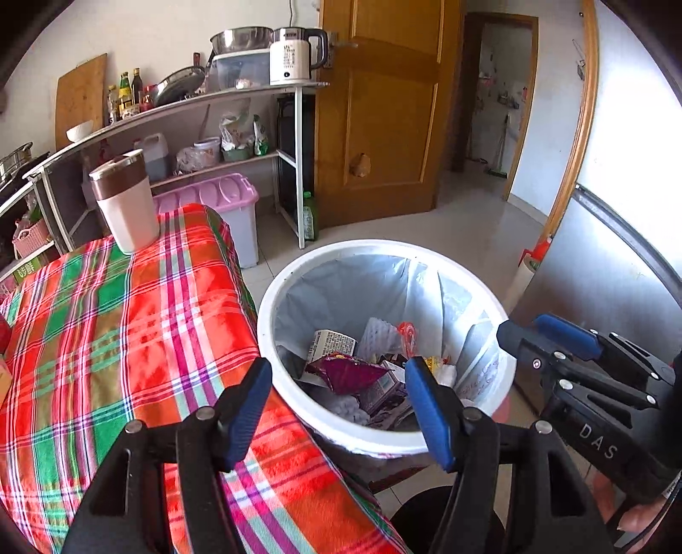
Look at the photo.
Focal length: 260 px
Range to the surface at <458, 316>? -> roughly 11.2in
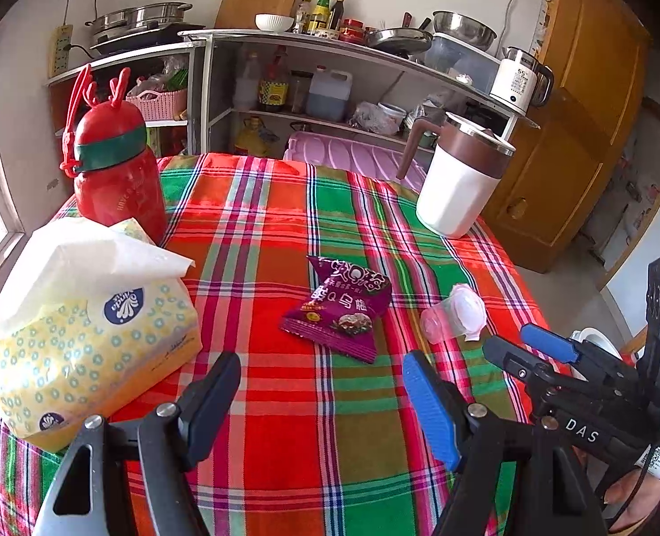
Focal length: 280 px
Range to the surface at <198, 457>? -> roughly 2.3in
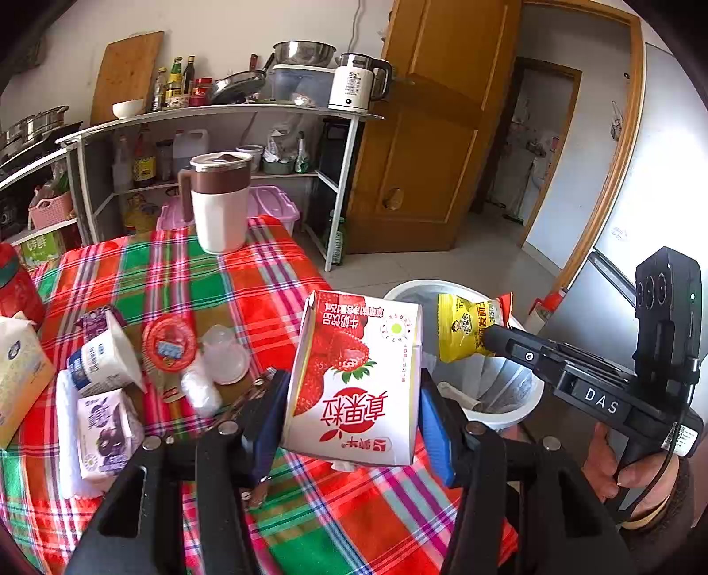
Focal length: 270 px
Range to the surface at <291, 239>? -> roughly 16.7in
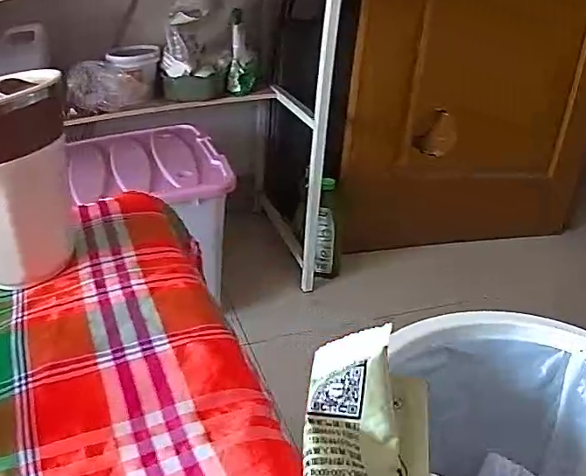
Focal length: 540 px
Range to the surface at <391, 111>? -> roughly 47.3in
